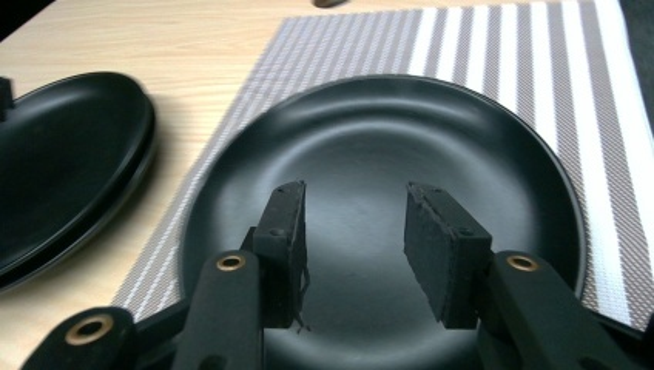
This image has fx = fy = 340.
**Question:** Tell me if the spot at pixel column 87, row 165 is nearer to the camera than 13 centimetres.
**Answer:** no

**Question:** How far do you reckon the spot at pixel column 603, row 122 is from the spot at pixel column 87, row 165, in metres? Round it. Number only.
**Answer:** 0.39

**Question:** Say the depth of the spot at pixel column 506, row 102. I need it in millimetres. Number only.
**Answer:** 232

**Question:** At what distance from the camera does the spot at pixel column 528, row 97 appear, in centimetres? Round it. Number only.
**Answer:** 23

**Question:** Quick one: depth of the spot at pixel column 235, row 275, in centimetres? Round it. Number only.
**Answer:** 6

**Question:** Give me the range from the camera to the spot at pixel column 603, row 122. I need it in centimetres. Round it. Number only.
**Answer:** 21

